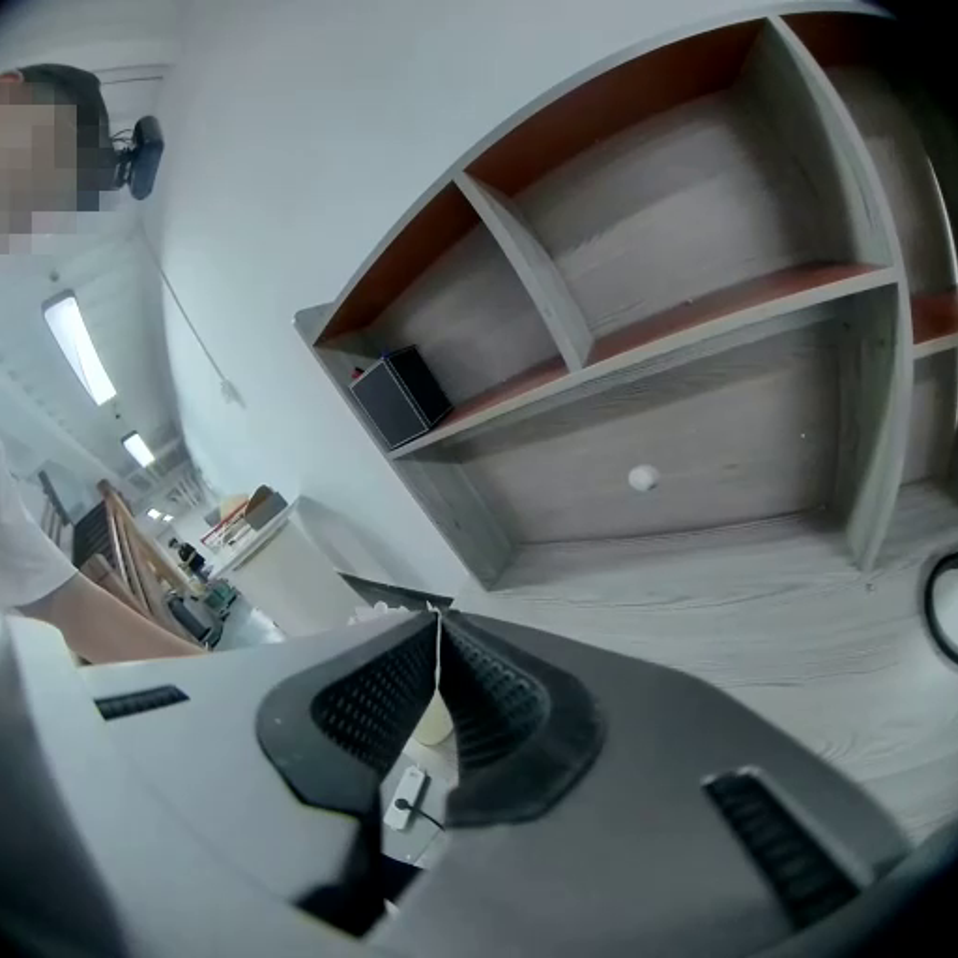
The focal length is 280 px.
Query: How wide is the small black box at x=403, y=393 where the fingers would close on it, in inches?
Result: 4.3 in
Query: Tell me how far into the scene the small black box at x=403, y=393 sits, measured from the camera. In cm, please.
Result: 36.2 cm from the camera.
